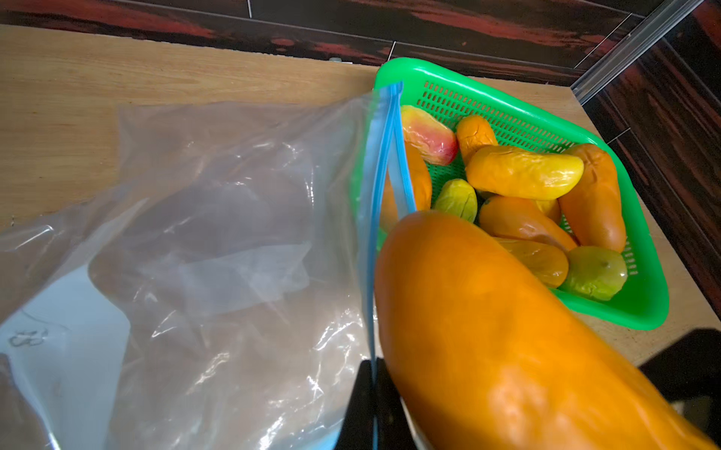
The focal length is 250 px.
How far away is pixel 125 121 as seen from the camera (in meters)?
0.289

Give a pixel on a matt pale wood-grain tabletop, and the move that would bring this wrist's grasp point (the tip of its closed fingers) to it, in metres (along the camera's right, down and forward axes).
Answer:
(78, 117), offset (-0.321, -0.164, 0.182)

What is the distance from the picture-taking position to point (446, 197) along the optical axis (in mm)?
314

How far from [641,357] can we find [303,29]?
666 millimetres

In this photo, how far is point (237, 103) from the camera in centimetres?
33.5

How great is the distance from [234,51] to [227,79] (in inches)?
2.22

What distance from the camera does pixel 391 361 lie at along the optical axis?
83mm

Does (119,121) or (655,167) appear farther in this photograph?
(655,167)

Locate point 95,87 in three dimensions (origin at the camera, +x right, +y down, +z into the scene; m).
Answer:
(-0.322, -0.155, 0.296)

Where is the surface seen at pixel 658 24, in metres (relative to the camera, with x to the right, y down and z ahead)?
(0.558, -0.370, 0.486)

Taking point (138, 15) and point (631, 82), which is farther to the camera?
point (631, 82)

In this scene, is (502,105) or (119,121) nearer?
(119,121)

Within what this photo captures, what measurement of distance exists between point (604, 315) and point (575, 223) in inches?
4.55

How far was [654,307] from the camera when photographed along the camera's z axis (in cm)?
27.1

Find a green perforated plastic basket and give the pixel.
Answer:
[505,107]

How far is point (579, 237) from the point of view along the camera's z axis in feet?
1.054

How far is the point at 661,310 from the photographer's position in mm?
270

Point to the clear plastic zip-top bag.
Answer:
(219,233)

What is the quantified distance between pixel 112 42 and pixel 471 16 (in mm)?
518

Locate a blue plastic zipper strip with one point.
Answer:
(388, 117)

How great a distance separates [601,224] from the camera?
30.4cm
